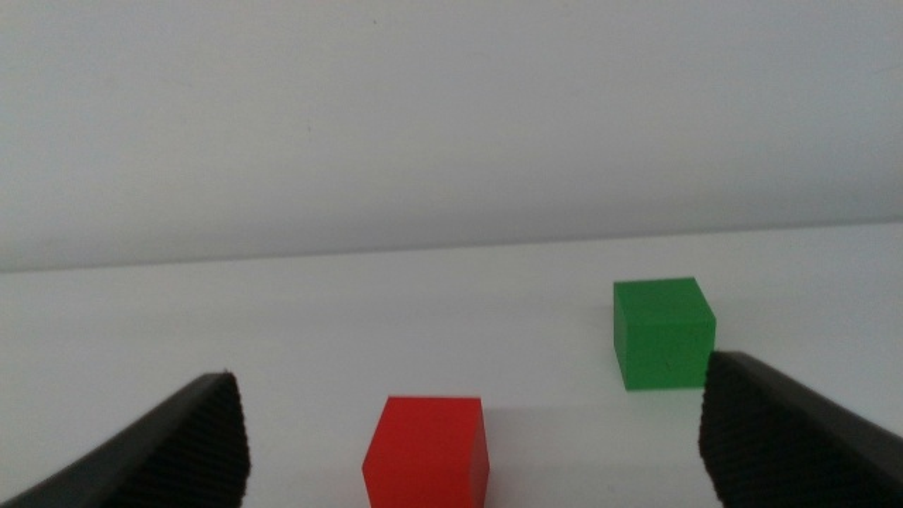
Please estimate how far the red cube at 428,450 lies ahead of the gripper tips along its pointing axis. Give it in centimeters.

13.4 cm

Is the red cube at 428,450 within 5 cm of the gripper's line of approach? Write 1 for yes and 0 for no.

0

